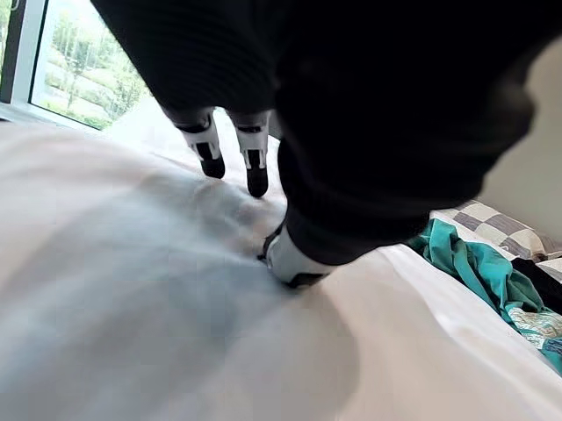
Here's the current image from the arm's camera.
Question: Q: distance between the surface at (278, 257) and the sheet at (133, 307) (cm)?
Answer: About 6.0cm

